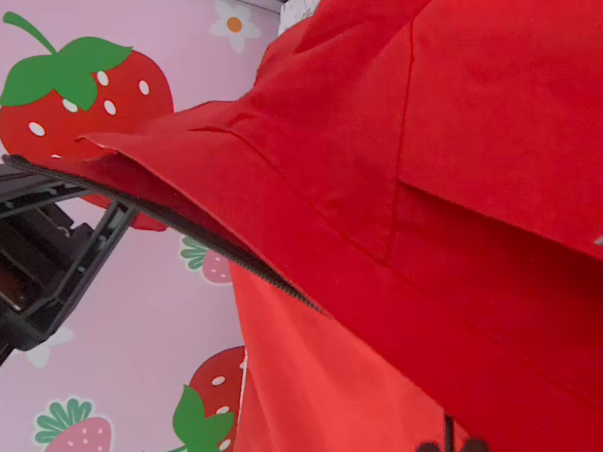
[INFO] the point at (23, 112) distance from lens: 64.2 centimetres
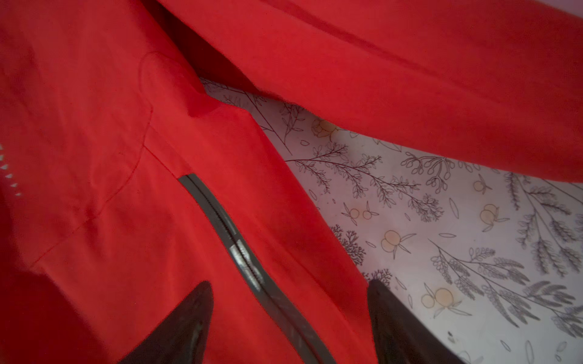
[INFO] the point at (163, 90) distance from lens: 11.2 centimetres
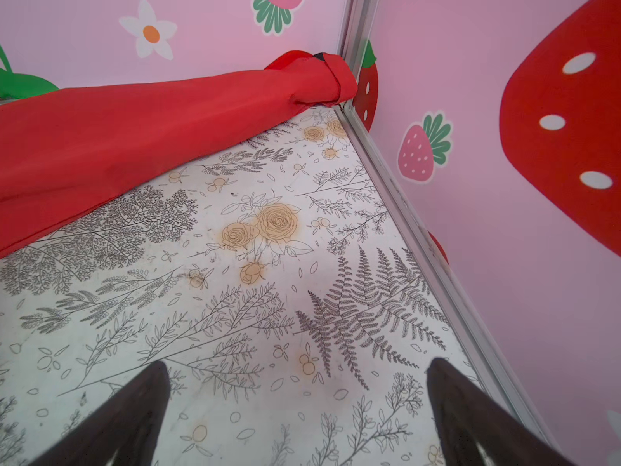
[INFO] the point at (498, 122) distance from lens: 22.6 centimetres
